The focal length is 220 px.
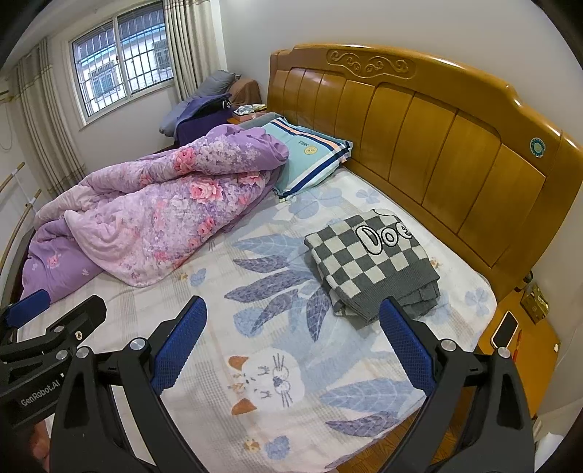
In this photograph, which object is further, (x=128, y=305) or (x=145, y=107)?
(x=145, y=107)

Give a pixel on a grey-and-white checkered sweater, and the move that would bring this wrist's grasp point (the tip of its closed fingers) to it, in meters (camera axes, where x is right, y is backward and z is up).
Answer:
[372, 262], offset (0.226, -0.470, -0.034)

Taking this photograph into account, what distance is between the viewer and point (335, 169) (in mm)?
1010

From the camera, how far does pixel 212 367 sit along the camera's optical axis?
48.3cm

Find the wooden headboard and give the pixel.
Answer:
(437, 138)

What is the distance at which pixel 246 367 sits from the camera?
19.20 inches

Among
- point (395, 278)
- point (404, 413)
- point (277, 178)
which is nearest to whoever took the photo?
point (404, 413)

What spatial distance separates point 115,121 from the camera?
1.94m

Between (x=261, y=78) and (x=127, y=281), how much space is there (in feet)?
6.55

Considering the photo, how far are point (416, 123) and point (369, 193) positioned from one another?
0.36 meters

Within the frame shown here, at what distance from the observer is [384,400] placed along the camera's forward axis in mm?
399

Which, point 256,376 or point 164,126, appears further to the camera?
point 164,126

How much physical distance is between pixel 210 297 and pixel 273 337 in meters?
0.23

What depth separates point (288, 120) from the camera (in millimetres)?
1316

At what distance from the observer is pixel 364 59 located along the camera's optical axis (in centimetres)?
68.0

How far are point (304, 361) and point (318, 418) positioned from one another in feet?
0.51

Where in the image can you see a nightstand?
(525, 338)

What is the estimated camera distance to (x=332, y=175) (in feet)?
3.22

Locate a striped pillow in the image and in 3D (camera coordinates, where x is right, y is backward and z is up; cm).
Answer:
(310, 156), at (8.4, -95.5, 35.9)

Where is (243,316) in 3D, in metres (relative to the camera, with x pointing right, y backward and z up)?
(-0.132, -0.585, -0.219)

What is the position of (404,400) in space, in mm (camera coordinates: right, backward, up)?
(276, -388, -397)
